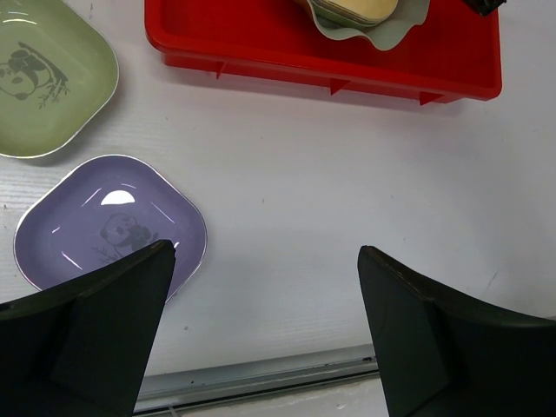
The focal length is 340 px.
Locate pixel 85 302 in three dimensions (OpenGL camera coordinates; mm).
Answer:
(-48, -23, -84)

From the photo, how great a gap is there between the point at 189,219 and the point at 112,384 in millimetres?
261

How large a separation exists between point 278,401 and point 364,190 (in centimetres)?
27.9

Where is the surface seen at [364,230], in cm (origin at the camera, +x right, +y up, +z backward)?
(11.4, -2.5, -44.9)

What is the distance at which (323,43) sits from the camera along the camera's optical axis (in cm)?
43.4

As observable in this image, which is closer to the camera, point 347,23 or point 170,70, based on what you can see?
point 170,70

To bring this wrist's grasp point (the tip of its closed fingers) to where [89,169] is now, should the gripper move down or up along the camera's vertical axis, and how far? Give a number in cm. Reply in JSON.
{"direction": "up", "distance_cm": 5.6}

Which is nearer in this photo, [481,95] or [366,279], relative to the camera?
[366,279]

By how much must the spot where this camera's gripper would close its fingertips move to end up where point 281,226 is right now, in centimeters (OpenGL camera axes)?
(1.0, -0.1, -25.8)

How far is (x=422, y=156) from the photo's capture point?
0.489m

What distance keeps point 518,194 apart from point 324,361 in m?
0.425

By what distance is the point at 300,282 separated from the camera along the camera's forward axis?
413mm

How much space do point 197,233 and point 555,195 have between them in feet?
2.048

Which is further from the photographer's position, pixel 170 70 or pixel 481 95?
pixel 481 95

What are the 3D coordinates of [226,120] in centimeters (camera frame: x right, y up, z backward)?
(-5.9, 10.4, -38.9)

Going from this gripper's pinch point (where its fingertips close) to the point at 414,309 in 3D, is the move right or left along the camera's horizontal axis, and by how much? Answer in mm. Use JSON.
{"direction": "right", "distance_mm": 41}

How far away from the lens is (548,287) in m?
0.579

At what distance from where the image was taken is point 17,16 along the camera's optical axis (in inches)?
12.39

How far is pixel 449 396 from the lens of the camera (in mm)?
72

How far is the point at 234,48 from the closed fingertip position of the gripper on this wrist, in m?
0.240

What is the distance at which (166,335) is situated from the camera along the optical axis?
0.356 meters

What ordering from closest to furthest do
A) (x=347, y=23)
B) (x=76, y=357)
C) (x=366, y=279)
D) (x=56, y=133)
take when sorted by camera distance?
(x=76, y=357)
(x=366, y=279)
(x=56, y=133)
(x=347, y=23)

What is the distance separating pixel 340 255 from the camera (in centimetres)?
43.4

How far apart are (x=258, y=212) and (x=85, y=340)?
0.316 meters

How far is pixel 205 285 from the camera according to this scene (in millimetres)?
373

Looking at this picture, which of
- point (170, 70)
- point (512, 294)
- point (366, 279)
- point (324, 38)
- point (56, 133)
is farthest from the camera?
point (512, 294)

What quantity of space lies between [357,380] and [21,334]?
0.444m
